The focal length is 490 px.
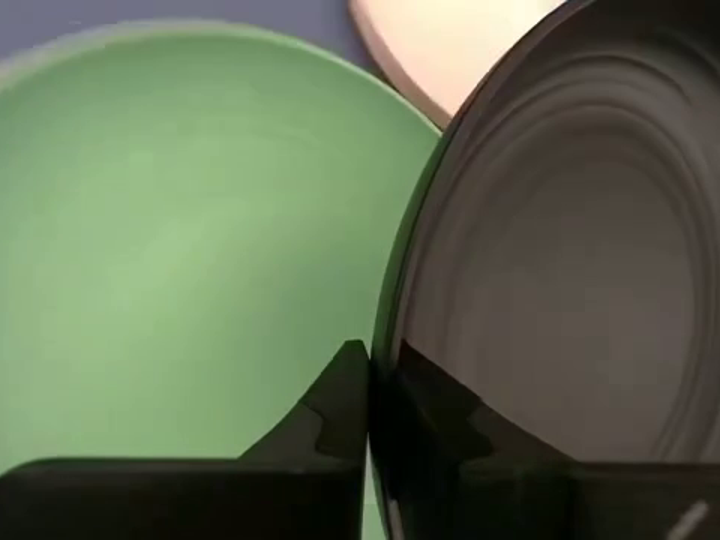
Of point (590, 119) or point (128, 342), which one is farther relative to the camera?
point (128, 342)

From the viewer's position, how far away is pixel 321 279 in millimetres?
214

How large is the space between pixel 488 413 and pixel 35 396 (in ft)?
0.479

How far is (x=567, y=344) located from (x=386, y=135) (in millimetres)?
126

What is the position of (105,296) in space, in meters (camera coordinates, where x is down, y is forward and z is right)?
(0.009, 0.163, -0.089)

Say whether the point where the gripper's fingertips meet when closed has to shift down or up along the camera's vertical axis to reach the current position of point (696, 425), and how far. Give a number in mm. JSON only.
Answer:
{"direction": "down", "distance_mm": 31}

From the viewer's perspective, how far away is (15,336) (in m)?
0.146

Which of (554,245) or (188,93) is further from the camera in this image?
(188,93)

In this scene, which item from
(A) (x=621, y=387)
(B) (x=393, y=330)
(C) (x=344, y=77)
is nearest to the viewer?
(B) (x=393, y=330)

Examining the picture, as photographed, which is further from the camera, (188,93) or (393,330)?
(188,93)

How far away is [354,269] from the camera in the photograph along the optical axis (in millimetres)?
223

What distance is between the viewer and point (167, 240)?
17.7 centimetres

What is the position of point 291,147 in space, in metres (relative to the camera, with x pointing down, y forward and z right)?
(-0.052, 0.205, -0.029)

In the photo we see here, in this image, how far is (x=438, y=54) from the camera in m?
0.292

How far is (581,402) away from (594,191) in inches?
2.42

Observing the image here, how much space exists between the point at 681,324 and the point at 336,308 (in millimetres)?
126

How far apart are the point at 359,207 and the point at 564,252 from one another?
4.15 inches

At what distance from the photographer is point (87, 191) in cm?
15.9

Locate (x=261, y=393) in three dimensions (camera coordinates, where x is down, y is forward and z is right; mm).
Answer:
(50, 192, -40)

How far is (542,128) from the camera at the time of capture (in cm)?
13.0

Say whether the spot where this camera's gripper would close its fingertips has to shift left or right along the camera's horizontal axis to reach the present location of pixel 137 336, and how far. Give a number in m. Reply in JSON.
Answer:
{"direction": "left", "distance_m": 0.082}

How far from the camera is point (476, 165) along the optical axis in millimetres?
122

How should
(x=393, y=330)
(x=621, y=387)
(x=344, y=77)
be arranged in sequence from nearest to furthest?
(x=393, y=330)
(x=621, y=387)
(x=344, y=77)

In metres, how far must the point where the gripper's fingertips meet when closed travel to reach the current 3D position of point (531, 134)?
0.072

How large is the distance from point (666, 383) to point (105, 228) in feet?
0.631

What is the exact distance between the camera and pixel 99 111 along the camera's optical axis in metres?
0.156

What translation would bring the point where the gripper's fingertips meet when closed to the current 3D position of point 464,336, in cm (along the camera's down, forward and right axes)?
(-0.3, 1.9, 2.5)
